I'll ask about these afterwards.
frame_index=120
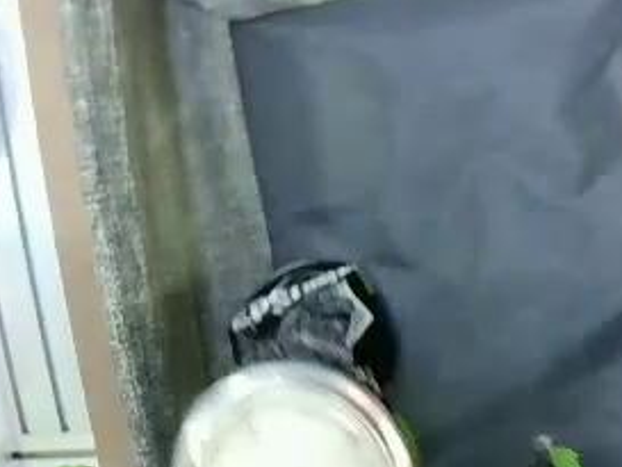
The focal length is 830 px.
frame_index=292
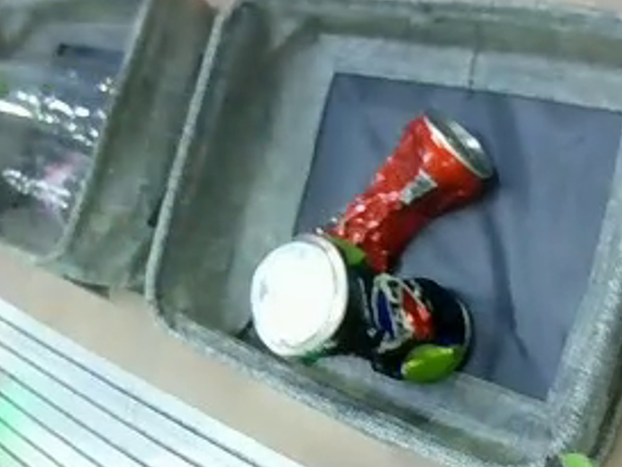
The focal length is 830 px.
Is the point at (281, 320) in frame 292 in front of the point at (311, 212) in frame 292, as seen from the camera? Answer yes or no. Yes.
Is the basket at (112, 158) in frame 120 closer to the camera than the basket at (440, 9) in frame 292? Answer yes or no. Yes.
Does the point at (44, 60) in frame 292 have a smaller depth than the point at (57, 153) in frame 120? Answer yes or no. No.
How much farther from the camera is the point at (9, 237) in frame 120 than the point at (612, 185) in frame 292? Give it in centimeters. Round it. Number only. 7
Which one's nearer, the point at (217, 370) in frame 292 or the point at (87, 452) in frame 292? point at (217, 370) in frame 292
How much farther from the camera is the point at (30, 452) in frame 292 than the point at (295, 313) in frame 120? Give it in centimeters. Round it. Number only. 64
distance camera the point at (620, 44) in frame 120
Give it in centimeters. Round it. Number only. 28
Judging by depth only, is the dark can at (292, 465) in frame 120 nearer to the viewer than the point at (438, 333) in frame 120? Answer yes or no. Yes.
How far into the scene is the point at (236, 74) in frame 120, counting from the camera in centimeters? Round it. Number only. 31
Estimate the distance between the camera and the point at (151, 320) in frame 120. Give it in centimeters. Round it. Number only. 25
